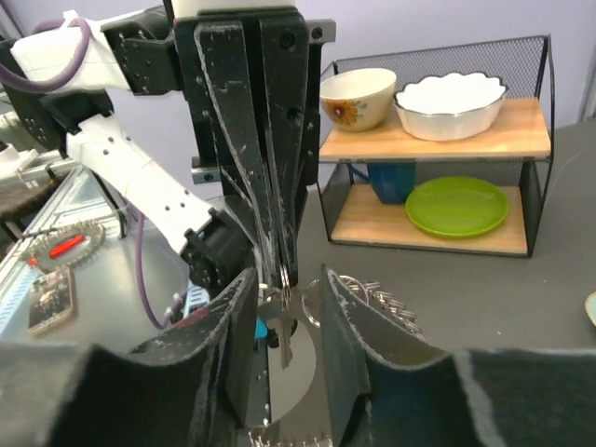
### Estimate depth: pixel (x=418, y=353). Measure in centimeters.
The camera is 7.2 centimeters from pixel (x=418, y=353).

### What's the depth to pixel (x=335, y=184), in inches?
Approximately 24.9 inches.

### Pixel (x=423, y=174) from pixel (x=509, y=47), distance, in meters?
roughly 0.239 meters

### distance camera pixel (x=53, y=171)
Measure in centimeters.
It's 114.9 centimeters away.

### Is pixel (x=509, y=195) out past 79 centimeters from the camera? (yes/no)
No

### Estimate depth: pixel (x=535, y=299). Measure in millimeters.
Roughly 456 millimeters.

